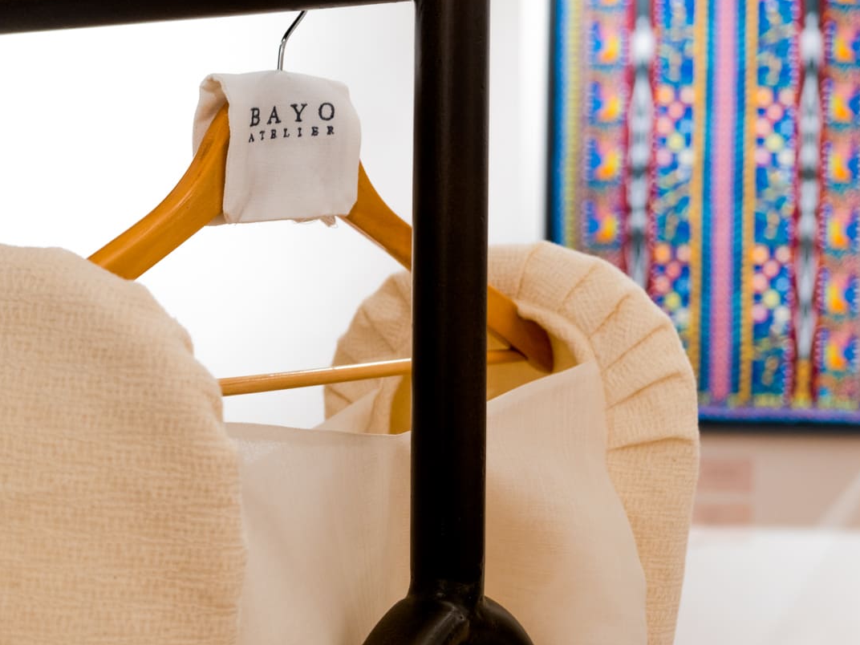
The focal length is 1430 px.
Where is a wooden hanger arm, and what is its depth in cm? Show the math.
Pixel: (336, 374)
Opposite edges: (221, 387), (521, 356)
Span in pixels = √((521 − 221)² + (387 − 356)²) = 302 px
True span ≈ 23.3 cm
Distance = focal length × true span / span in pixels = 1430 × 23.3 / 302 = 110.3 cm
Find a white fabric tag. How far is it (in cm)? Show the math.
Pixel: (284, 145)
Opposite edges: (217, 75), (346, 212)
Span in pixels = √((346 − 217)² + (212 − 75)²) = 188 px
True span ≈ 13.2 cm
Distance = focal length × true span / span in pixels = 1430 × 13.2 / 188 = 100.4 cm
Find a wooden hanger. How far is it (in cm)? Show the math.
Pixel: (363, 216)
Opposite edges: (152, 212), (548, 343)
Span in pixels = √((548 − 152)² + (343 − 212)²) = 417 px
True span ≈ 28.9 cm
Distance = focal length × true span / span in pixels = 1430 × 28.9 / 417 = 99.1 cm
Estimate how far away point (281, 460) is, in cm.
92.5
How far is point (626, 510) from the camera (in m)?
1.180
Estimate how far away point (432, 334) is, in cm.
89.2
